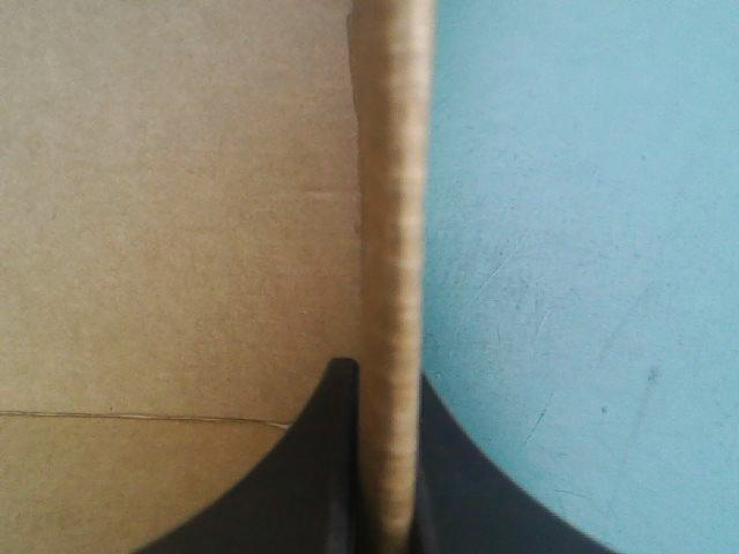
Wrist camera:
(1) What is the direct line distance between the point at <517, 23> and the point at <582, 167>? I need it in m.
Solution: 0.121 m
(2) How far from the camera would you say the point at <582, 167> is? I need it in m.
Solution: 0.396 m
(3) Could you work out the distance between the point at <403, 434> and the point at <561, 38>? I need it in m.
Solution: 0.408 m
(4) Let me know the depth of the point at <403, 434>. I need it in m.
Solution: 0.079 m
(5) does the point at <561, 38> exceed 0.9 m in distance from the camera
Answer yes or no.
Solution: no
(6) what depth is the point at <487, 500> at
I need it in m.
Solution: 0.071 m
(7) If you stretched a string from the point at <487, 500> straight to the point at <506, 109>, how long would it be? I need it in m.
Solution: 0.376 m
